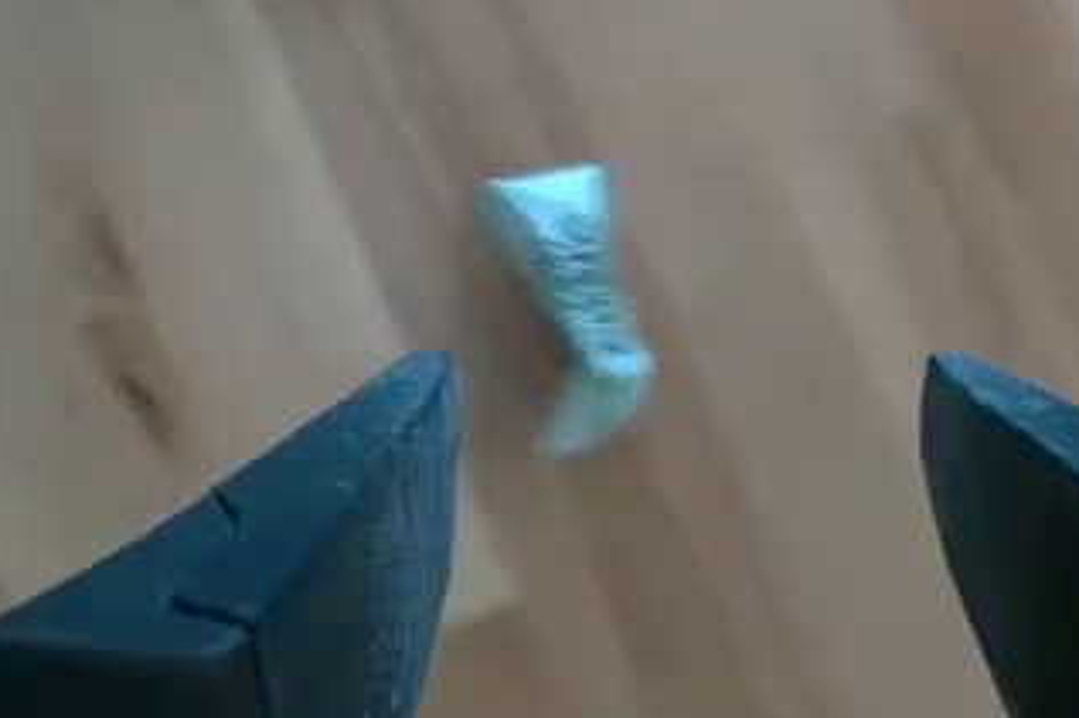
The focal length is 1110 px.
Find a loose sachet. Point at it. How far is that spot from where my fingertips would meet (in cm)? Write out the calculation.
Where the fingertips would meet: pixel (706, 391), depth: about 10.9 cm
Loose sachet: pixel (570, 297), depth: about 22.7 cm
Ahead = object depth - fingertip depth = 22.7 - 10.9 = 11.8 cm
Right of the fingertips: about -1.6 cm
Down from the fingertips: about 0.1 cm
Distance = sqrt(ahead^2 + right^2 + down^2) = sqrt(11.8^2 + (-1.6)^2 + 0.1^2) = 11.9 cm
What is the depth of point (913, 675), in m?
0.23
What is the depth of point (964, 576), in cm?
9.6
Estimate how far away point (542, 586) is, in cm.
22.3
